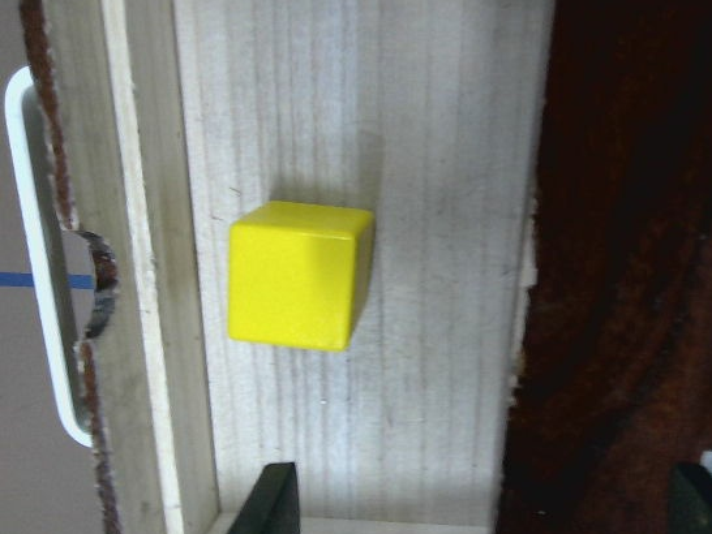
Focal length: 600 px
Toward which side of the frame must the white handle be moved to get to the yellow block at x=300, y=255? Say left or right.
right

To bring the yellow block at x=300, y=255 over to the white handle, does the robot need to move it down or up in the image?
up

